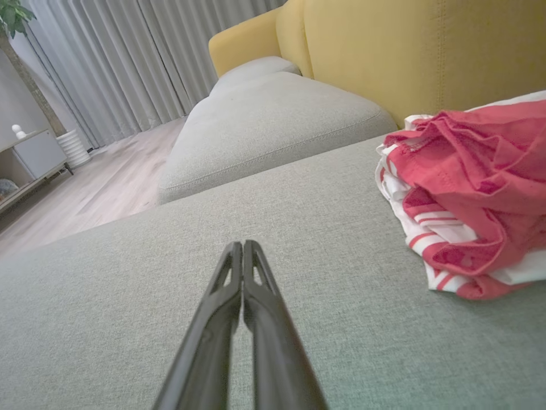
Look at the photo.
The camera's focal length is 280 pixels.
From the viewpoint of this photo, point <108, 62> is 10.6 feet away.
Seen from the camera, point <52, 200> lies further off than point <418, 136> by about 6.2 feet.
A string stretched from point <52, 200> to point <108, 62> would measure 6.6 feet.
Between point <427, 165> and point <0, 143>, the one that lies farther from the camera is point <0, 143>.
The distance from the camera to point <170, 101> is 11.5 feet.
Point <486, 221> sits 0.5 feet from the camera.
